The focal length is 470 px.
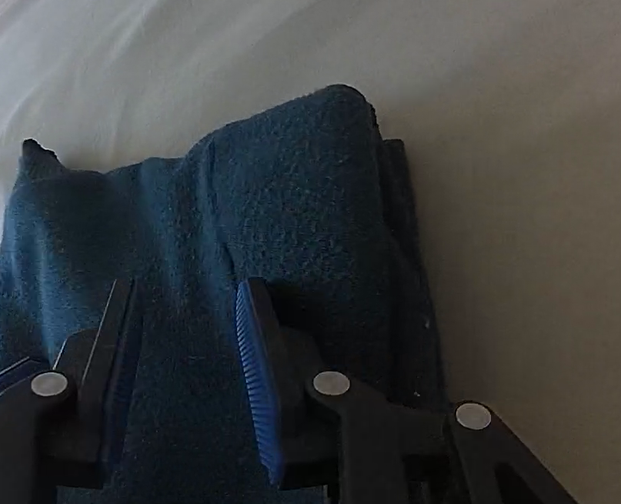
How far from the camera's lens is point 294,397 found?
8.2 cm

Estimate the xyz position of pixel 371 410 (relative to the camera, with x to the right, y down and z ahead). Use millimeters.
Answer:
(11, 27, 78)

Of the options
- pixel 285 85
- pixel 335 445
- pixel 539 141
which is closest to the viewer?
pixel 335 445

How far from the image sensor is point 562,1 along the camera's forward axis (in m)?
0.109

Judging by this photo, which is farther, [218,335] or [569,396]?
[218,335]

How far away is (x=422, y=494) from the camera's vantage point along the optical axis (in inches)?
2.94

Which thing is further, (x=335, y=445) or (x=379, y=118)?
(x=379, y=118)

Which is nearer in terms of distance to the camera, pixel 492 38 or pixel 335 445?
pixel 335 445

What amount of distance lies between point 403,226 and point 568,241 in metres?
0.042

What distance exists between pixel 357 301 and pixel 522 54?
0.261 ft

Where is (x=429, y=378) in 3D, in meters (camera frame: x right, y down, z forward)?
(0.028, 0.029, 0.103)

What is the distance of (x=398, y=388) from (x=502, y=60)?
0.288 ft

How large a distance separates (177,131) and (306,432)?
0.447 ft

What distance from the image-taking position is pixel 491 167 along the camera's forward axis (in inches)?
4.49

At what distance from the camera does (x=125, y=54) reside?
21.3 cm

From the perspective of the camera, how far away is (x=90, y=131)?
0.697ft

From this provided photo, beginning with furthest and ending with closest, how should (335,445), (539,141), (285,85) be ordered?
(285,85) > (539,141) > (335,445)

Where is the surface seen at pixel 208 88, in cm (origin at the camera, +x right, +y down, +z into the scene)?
(-3.9, -6.4, 17.4)

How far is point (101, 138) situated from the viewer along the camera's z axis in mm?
205

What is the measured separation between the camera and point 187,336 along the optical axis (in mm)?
132

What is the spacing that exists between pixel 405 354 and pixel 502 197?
4.4cm

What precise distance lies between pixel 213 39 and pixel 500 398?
0.167 m

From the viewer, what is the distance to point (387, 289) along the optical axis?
0.352 feet
